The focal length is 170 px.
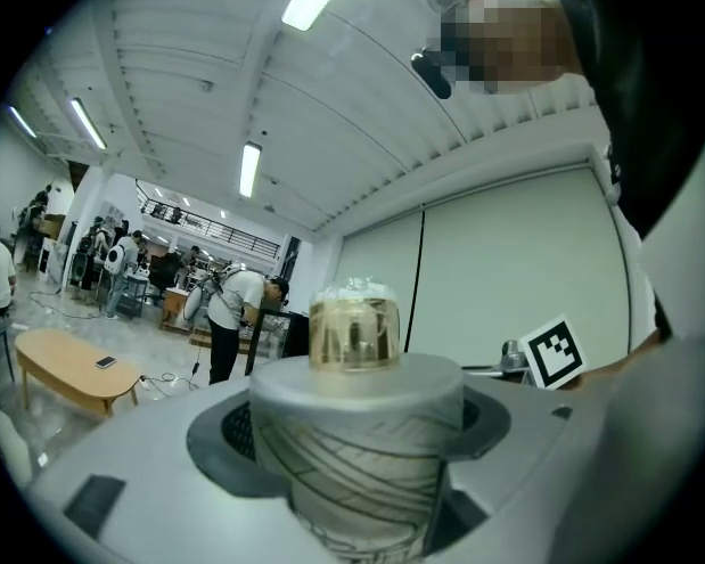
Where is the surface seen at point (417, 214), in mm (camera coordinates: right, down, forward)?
(824, -857, 2026)

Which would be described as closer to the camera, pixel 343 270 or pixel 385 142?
pixel 385 142

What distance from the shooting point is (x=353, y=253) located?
3.027 m

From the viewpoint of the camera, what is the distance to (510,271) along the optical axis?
106.4 centimetres

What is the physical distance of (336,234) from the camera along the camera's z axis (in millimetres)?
3385

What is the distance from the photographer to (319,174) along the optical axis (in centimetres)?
227.8

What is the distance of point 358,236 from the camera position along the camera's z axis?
3.064 metres

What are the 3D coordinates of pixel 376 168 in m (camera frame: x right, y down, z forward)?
(0.303, -1.458, 1.949)

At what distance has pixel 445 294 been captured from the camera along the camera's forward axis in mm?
1506

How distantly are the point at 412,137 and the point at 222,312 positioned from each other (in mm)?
2488

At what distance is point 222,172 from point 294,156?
1615 millimetres

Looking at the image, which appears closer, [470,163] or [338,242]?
[470,163]

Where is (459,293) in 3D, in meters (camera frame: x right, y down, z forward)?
(0.960, 0.103, 1.395)

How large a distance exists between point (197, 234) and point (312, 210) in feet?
22.086

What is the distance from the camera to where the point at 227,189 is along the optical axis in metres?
2.877

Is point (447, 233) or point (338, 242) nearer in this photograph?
point (447, 233)

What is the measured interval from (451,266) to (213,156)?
3.752 m

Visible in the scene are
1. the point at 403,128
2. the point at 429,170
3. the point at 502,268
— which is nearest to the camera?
the point at 502,268

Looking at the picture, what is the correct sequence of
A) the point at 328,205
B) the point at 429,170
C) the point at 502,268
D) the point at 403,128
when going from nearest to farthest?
the point at 502,268, the point at 403,128, the point at 429,170, the point at 328,205

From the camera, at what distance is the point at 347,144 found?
1.679m

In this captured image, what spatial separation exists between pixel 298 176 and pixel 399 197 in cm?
157.8

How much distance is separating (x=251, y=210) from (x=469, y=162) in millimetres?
4138

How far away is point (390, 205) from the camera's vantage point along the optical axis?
2.127 m
